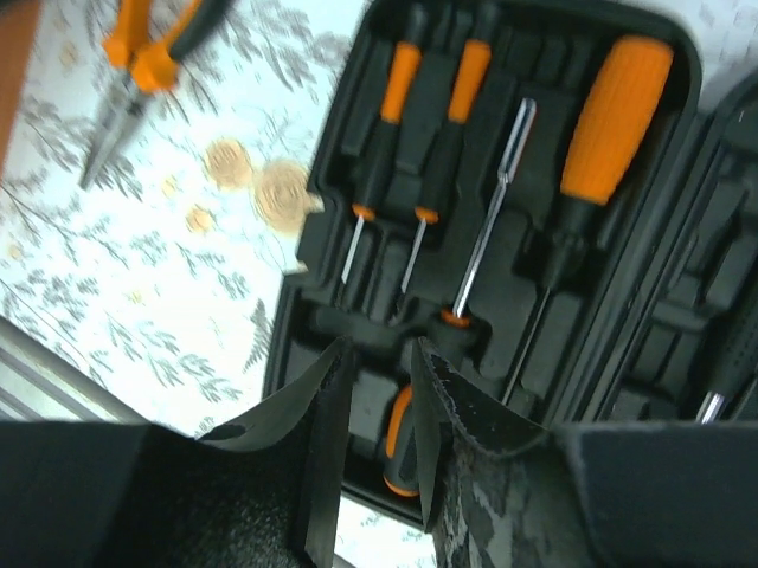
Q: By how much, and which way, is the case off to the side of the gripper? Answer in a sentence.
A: In the left-right direction, the case is displaced from the claw by 0.114 meters right.
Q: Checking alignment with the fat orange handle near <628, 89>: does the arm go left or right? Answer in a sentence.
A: Measured against the claw, the fat orange handle near <628, 89> lies right.
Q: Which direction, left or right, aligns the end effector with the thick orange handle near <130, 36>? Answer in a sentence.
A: Relative to the gripper, the thick orange handle near <130, 36> is on the left.
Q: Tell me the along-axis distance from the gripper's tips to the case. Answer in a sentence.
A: Ignoring sideways offset, the case is ahead of the fingertips along the tool axis by 0.041 meters.
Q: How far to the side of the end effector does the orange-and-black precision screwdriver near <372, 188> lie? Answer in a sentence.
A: For the fingers to line up with the orange-and-black precision screwdriver near <372, 188>, the hand should shift 0.005 meters left.
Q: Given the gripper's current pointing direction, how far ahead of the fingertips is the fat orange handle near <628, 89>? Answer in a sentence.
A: Along where the gripper points, the separation between its tips and the fat orange handle near <628, 89> is 0.095 meters.
